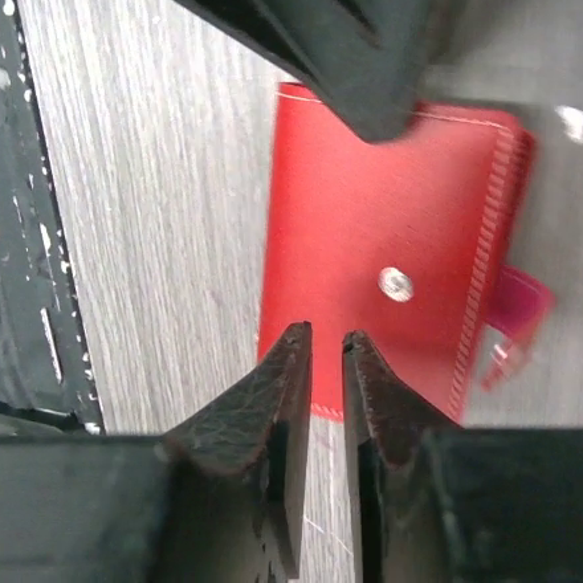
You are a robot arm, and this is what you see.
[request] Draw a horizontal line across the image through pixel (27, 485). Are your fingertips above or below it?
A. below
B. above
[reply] B
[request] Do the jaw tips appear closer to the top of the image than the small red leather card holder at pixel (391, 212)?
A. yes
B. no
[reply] B
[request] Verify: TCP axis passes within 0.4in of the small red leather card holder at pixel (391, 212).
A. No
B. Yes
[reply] A
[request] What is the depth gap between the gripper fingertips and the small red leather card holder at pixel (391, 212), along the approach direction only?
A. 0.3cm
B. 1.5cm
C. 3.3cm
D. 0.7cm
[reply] C
